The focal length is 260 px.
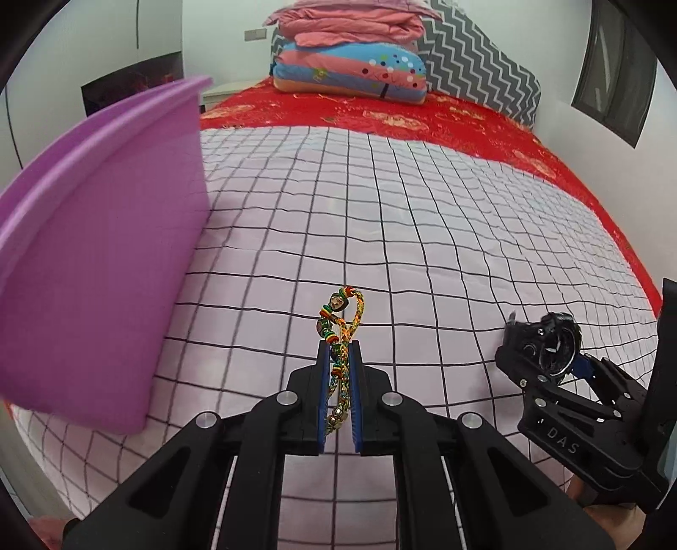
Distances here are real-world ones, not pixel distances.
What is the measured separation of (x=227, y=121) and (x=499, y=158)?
32.53 inches

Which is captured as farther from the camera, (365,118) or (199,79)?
(365,118)

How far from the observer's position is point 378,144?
1.682 ft

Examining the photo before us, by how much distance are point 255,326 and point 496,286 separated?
0.283 metres

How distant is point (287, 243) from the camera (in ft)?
0.942

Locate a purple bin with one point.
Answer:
[93,271]

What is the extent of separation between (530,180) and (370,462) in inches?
31.05

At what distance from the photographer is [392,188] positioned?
389 mm

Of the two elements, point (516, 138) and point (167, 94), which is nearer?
point (167, 94)

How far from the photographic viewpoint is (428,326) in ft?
0.796

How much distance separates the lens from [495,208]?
40.9cm

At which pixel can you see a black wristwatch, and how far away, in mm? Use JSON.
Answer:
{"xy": [550, 343], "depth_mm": 137}

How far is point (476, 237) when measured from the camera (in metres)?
0.338

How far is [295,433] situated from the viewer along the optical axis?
0.063 metres

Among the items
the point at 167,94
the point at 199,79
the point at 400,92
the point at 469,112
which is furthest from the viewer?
the point at 469,112

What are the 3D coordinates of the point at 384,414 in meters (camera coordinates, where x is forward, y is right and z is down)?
(0.070, 0.014, 0.040)

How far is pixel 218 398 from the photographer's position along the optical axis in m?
0.175

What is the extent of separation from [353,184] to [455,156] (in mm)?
343

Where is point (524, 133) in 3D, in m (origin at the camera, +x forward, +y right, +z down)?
(1.090, 1.140, -0.922)
